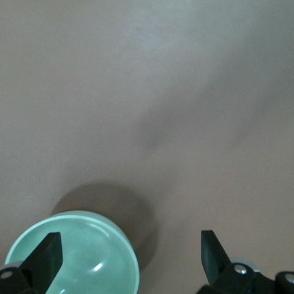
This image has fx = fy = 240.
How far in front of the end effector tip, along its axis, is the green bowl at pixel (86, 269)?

The remaining forward travel before the fingers are even with the green bowl at pixel (86, 269) is 98 millimeters.

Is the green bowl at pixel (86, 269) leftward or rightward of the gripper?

The green bowl at pixel (86, 269) lies to the gripper's left.

